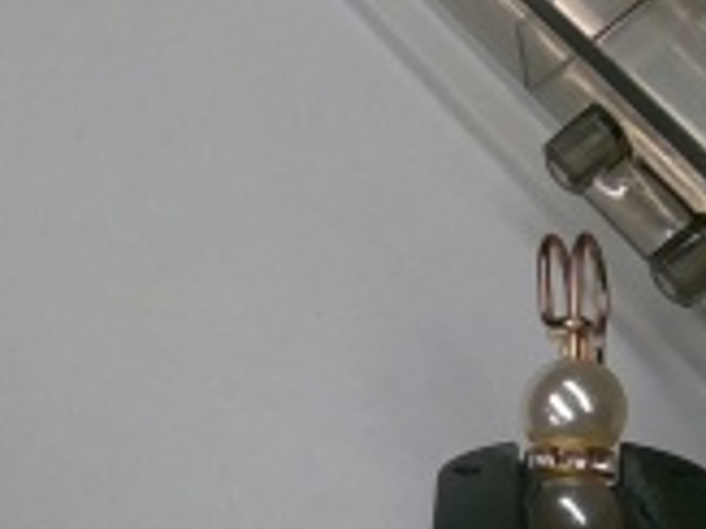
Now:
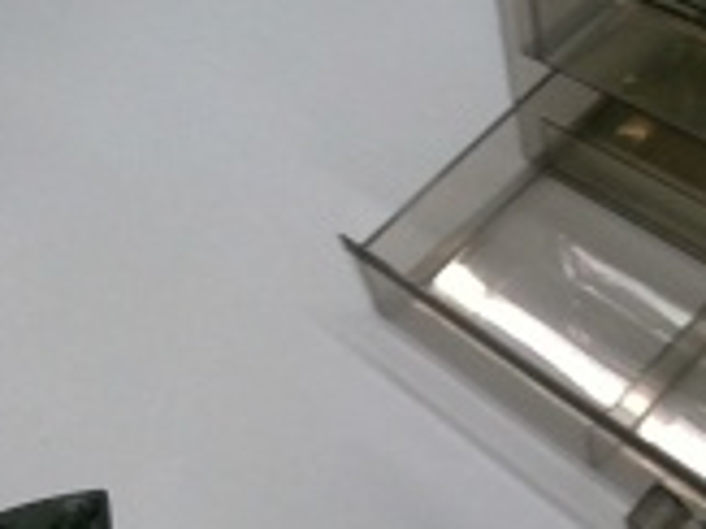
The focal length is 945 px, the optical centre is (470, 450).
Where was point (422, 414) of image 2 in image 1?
out of view
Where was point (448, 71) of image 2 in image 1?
out of view
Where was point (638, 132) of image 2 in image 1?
out of view
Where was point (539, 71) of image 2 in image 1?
out of view
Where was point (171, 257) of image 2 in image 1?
out of view
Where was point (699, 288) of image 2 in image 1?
out of view
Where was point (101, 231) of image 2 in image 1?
out of view
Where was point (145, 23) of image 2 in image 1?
out of view
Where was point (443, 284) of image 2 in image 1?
out of view
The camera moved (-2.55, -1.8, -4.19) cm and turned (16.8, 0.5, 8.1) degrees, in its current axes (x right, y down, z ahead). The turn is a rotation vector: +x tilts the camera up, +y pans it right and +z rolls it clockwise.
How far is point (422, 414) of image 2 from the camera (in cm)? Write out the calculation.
Same point in image 1: out of view, so can't triangulate
Depth by eye ≈ 23.6 cm
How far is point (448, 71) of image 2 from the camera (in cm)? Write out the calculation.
Same point in image 1: out of view, so can't triangulate
Depth by eye ≈ 30.0 cm
